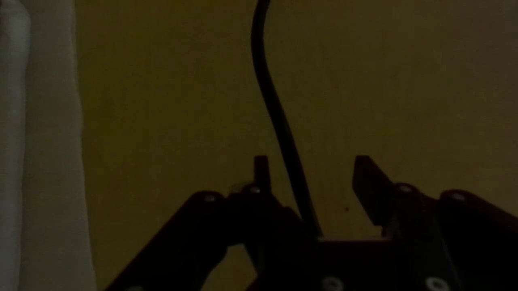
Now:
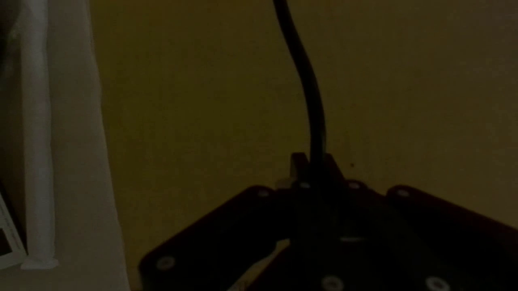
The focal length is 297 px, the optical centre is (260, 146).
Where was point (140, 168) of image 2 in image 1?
[120, 207]
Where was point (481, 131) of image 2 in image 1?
[476, 177]
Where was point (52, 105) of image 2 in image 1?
[26, 136]
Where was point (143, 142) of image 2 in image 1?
[125, 179]
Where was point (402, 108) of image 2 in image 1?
[397, 152]
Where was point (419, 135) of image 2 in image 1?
[415, 179]
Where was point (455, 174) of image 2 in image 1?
hidden
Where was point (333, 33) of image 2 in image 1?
[328, 73]
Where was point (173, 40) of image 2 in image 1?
[162, 72]
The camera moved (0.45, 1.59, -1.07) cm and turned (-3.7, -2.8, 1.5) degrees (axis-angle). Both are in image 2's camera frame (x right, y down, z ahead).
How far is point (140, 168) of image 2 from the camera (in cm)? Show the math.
Same point in image 1: (120, 207)
Lens distortion: small
Corrected for the turn = (120, 207) rotated by (3.7, 2.8, -1.5) degrees = (140, 189)
Shift in y = 189 - 168 = 21 px
Pixels from centre = 189 - 146 = 43 px
Depth = (focal length * move down - pixels from centre * move ahead) / shift = (297 * 1.59 - 43 * (-1.07)) / 21 = (472.23 - (-46.01)) / 21 = 518.24 / 21 = 24.7 cm
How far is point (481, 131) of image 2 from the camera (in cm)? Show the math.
Same point in image 1: (476, 177)
Lens distortion: small
Corrected for the turn = (476, 177) rotated by (3.7, 2.8, -1.5) degrees = (499, 152)
Shift in y = 152 - 131 = 21 px
Pixels from centre = 152 - 146 = 6 px
Depth = (focal length * move down - pixels from centre * move ahead) / shift = (297 * 1.59 - 6 * (-1.07)) / 21 = (472.23 - (-6.42)) / 21 = 478.65 / 21 = 22.8 cm
